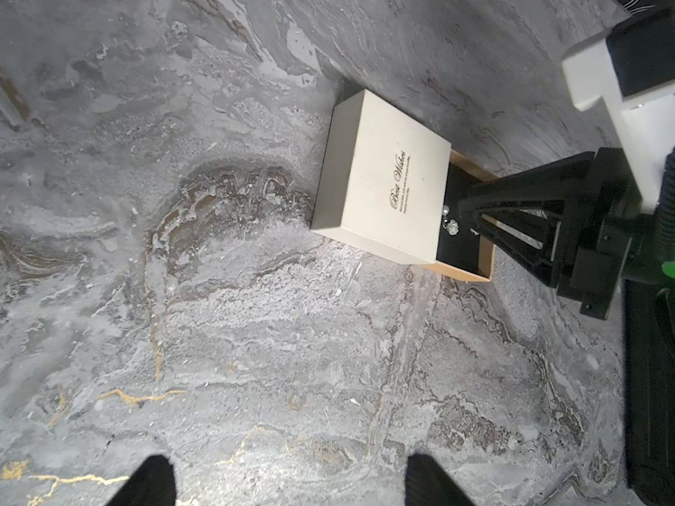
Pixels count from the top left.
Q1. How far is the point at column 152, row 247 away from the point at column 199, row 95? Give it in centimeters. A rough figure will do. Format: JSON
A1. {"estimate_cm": 9}

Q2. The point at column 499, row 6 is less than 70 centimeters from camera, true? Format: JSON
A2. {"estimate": true}

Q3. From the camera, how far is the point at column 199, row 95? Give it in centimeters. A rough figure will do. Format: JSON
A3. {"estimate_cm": 23}

